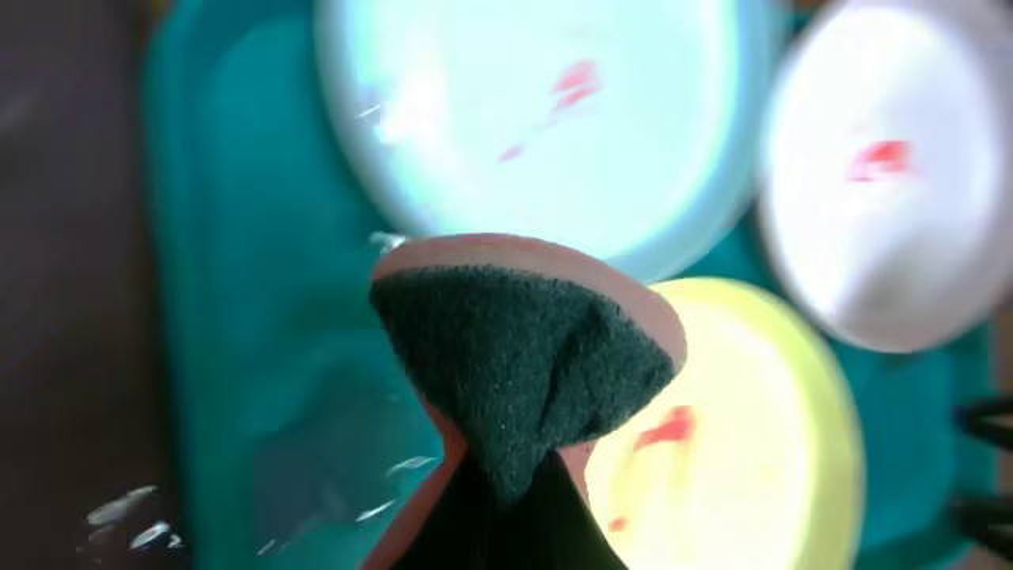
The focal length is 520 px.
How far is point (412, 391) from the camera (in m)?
0.198
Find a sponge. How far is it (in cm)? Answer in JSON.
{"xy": [523, 357], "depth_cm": 7.6}
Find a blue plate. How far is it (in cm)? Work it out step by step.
Position in the image: (538, 129)
Edge pixels: (339, 140), (755, 140)
Span in the image = 755 − 339 = 416 px
Actual span ≈ 17.5 cm
Depth = focal length × actual span / span in the image = 520 × 17.5 / 416 = 21.9 cm
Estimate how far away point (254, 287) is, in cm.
17.8
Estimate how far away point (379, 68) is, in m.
0.176
